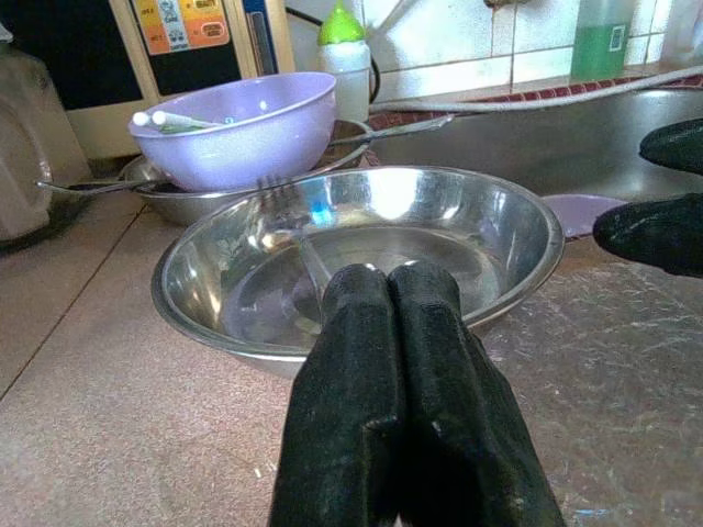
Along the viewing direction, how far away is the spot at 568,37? 55.9 centimeters.
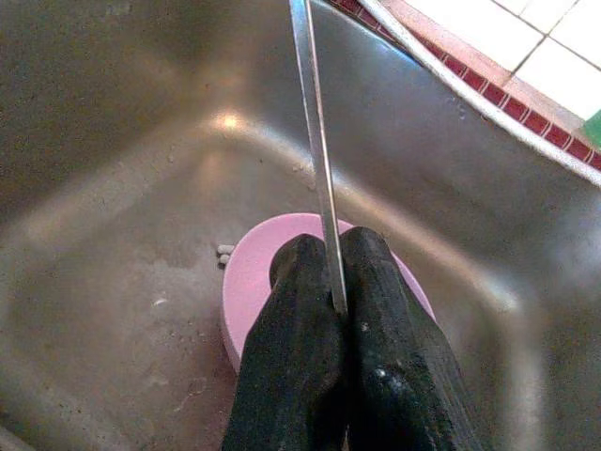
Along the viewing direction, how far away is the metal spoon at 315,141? 6.7 centimeters.
